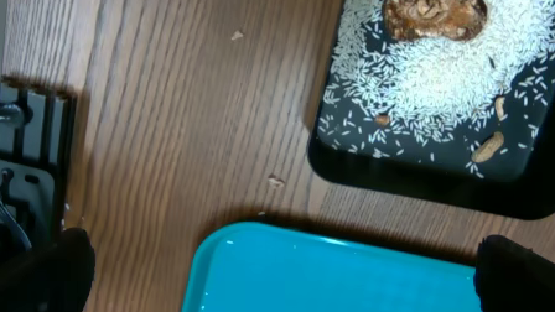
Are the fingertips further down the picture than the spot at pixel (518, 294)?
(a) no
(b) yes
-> a
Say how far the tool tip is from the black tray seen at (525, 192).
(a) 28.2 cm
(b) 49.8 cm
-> a
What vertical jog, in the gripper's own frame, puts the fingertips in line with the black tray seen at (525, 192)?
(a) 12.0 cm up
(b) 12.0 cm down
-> b
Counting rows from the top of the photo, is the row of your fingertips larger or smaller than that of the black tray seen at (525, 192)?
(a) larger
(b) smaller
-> a
